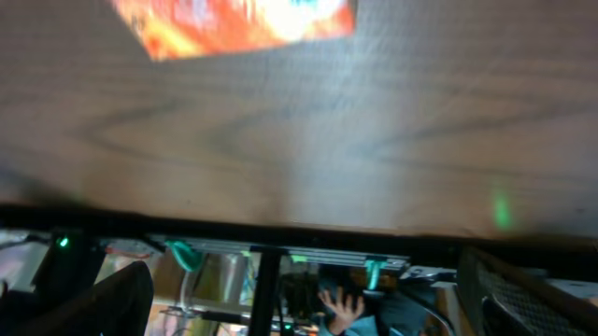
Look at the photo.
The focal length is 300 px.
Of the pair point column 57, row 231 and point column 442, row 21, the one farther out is point column 57, row 231.
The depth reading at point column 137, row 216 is 358 millimeters.
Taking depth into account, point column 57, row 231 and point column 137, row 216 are 105 millimeters apart.
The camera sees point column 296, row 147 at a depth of 193 millimeters.
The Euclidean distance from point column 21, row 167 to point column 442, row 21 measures 349 millimeters.
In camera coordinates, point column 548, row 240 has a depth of 274 millimeters.
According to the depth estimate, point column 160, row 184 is 270 millimeters from the camera.
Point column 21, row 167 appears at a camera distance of 274 millimeters.
